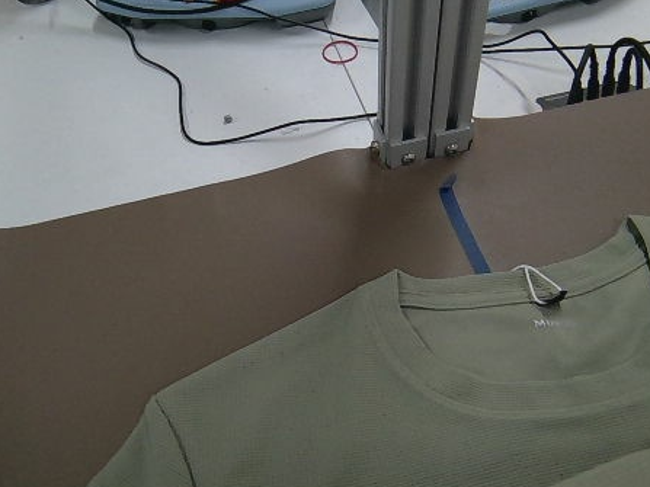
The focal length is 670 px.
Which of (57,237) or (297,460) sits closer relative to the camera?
(297,460)

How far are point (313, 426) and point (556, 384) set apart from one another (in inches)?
5.46

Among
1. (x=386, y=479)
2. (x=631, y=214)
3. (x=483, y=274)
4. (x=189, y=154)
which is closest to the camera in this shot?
(x=386, y=479)

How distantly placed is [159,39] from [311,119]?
0.820 feet

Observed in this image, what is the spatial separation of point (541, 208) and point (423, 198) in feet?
0.262

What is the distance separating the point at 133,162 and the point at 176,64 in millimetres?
164

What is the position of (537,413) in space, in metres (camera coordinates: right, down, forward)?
(0.116, 0.094, 0.371)

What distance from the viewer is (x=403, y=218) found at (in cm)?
47.0

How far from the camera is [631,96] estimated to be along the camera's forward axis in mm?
540

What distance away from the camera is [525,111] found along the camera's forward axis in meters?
0.697

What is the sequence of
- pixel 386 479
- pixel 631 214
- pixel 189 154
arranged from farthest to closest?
pixel 189 154 → pixel 631 214 → pixel 386 479

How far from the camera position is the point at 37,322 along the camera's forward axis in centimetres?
43.0

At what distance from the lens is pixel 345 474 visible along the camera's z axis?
0.353 metres

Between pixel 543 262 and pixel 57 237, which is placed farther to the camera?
pixel 57 237

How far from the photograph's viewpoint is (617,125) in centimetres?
51.9

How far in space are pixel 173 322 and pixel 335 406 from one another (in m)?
0.120

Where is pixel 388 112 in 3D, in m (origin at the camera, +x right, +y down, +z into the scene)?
(0.043, -0.088, 0.461)

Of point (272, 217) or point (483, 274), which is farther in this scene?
point (272, 217)

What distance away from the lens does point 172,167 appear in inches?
26.71

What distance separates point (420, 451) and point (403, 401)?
0.100ft

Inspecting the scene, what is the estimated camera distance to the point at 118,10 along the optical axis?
0.824m

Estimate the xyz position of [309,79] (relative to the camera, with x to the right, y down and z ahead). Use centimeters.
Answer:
(-1.8, -18.3, 75.8)

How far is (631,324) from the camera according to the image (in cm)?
40.4
